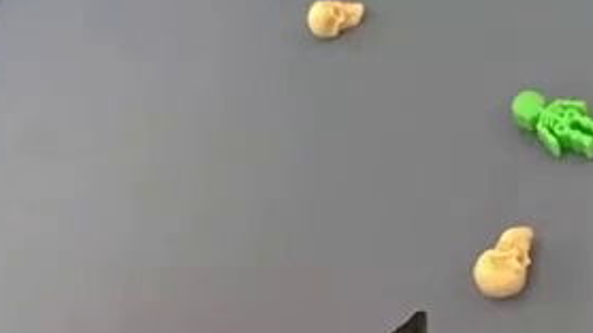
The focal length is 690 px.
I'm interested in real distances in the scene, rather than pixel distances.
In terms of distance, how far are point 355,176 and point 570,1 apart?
0.357 feet

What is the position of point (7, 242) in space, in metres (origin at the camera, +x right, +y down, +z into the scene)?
(-0.129, 0.036, 0.352)

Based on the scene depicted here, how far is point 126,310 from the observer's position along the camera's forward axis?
29.0 centimetres

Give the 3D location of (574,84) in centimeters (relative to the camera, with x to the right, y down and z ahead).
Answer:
(10.0, -3.0, 23.8)

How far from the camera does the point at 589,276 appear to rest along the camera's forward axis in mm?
198

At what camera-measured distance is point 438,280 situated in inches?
8.85

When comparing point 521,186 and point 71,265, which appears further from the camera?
point 71,265

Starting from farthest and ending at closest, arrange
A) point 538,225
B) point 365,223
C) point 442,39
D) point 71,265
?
point 71,265
point 442,39
point 365,223
point 538,225

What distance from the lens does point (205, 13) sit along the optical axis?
1.225ft

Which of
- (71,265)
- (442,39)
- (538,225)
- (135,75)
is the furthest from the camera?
(135,75)

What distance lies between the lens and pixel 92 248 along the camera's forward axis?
1.050 feet

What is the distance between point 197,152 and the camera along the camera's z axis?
320 mm

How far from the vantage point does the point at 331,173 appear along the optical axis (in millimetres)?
273

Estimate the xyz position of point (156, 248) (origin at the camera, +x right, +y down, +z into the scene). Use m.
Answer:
(-0.055, 0.034, 0.300)

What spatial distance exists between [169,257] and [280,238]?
51mm

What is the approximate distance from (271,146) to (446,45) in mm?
83

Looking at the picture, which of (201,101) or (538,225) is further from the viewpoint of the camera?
(201,101)

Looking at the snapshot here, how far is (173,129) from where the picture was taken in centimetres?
33.5

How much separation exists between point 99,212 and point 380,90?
0.138 meters

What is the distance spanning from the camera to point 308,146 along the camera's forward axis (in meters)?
0.288

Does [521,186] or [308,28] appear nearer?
[521,186]

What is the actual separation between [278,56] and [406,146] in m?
0.092

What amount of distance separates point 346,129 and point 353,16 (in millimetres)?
58
